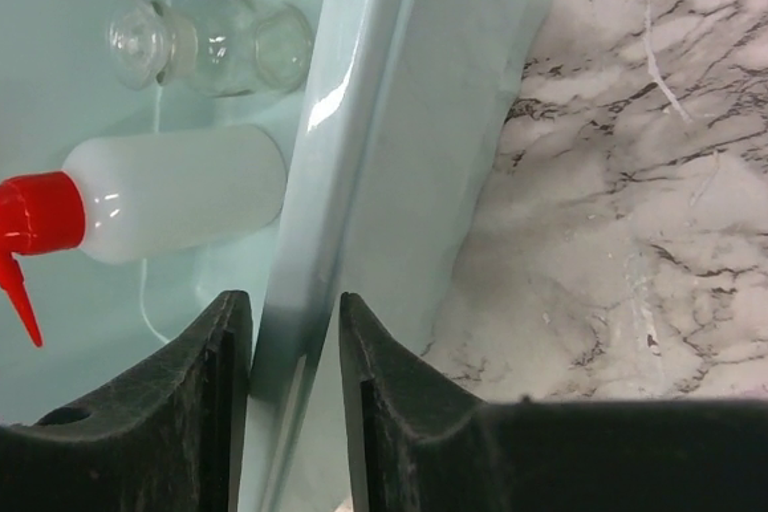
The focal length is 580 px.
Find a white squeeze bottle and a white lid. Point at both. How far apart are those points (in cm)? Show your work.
White squeeze bottle: at (149, 195), depth ≈ 25.4 cm
White lid: at (137, 33), depth ≈ 23.1 cm
Difference across the image ≈ 6.4 cm
Depth difference = 25.4 − 23.1 = 2.3 cm
Total distance = √(difference across the image² + depth difference²) = √(6.4² + 2.3²) = 6.8 cm
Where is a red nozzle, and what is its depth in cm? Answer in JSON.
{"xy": [28, 212], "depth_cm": 22.6}
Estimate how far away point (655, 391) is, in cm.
21.6
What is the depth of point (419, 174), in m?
0.182
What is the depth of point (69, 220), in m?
0.238
